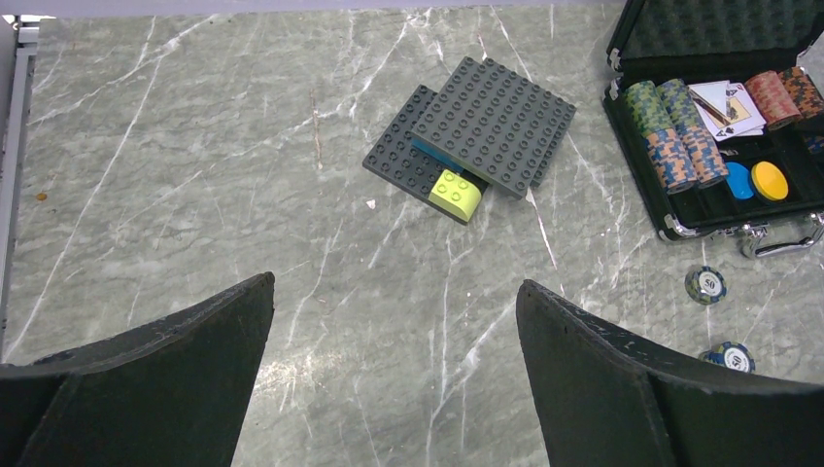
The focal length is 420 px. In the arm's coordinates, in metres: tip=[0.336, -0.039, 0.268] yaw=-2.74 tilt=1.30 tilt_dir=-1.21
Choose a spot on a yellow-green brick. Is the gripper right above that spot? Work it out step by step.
Yellow-green brick: pixel (453, 195)
Spot straight below the gripper: (363, 366)
Offset right in the image ≈ 0.079 m
Offset up in the image ≈ 0.164 m
Image right, in the arm's axes = (cos(yaw), sin(yaw)) = (cos(-2.74), sin(-2.74)) = (-0.920, -0.391)
Image up, in the arm's axes = (-sin(yaw), cos(yaw)) = (0.391, -0.920)
Move = offset right · image right + offset up · image up = 0.079 · (-0.920, -0.391) + 0.164 · (0.391, -0.920) = (-0.009, -0.182) m
Goal = tip + move = (0.336, -0.039) + (-0.009, -0.182) = (0.327, -0.221) m
Length of the move = √((-0.009)² + (-0.182)²) = 0.182 m
Lined up (within 0.02 m)? 0.182 ≥ 0.02, so no
